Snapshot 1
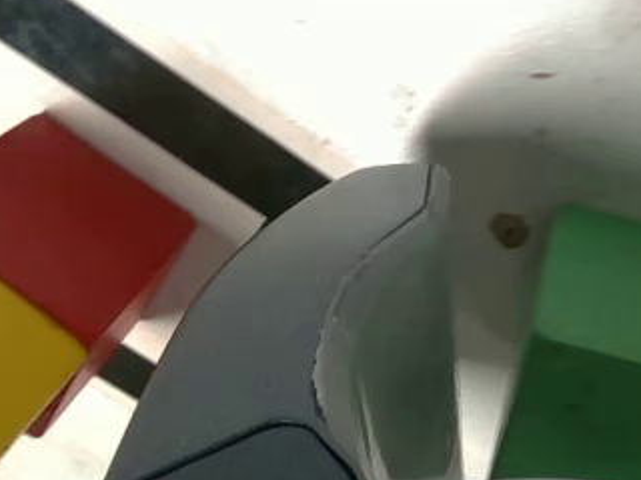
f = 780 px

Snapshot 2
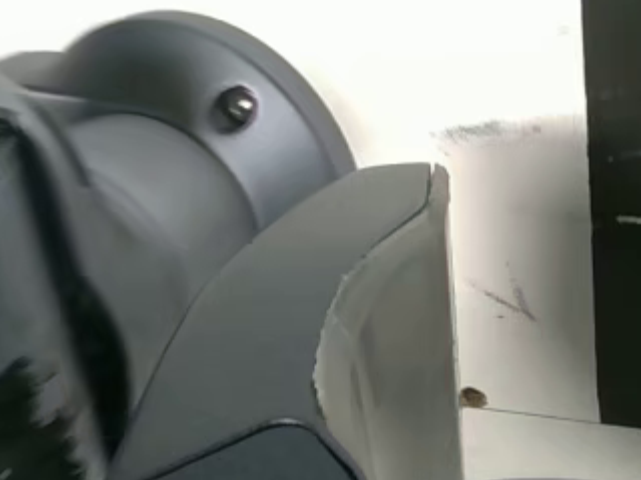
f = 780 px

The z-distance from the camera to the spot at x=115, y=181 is 0.19 meters.
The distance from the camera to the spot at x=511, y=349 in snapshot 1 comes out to 0.17 meters.
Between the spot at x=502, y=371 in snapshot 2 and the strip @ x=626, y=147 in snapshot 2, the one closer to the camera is the strip @ x=626, y=147 in snapshot 2.
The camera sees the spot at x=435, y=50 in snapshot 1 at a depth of 0.14 meters.
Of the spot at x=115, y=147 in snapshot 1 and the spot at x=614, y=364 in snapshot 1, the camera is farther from the spot at x=115, y=147 in snapshot 1.
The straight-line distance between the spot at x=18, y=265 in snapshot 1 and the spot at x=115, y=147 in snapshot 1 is 0.04 meters.
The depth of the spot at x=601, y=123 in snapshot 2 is 0.18 meters.
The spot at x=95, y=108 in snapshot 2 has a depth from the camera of 0.21 meters.
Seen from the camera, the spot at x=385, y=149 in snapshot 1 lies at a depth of 0.15 meters.
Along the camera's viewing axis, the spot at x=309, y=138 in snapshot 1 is 0.15 meters out.
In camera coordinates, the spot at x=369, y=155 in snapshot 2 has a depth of 0.22 meters.
